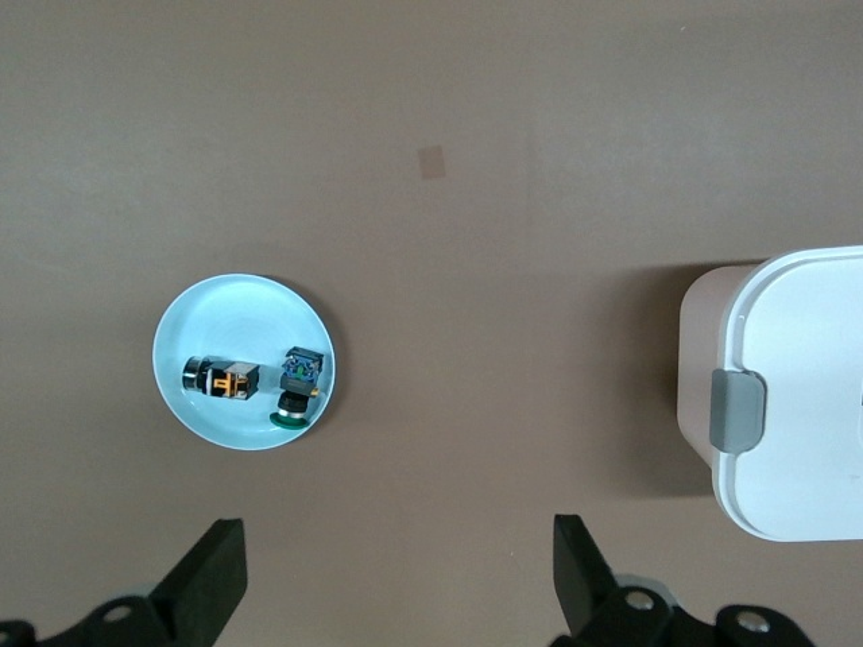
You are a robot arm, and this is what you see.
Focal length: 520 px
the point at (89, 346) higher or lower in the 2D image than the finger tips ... higher
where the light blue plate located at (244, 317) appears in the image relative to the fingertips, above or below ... above
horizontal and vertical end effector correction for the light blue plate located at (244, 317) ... 18.6 cm to the left; 4.2 cm up
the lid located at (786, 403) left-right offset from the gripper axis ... 27.6 cm to the right
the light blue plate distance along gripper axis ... 37.6 cm
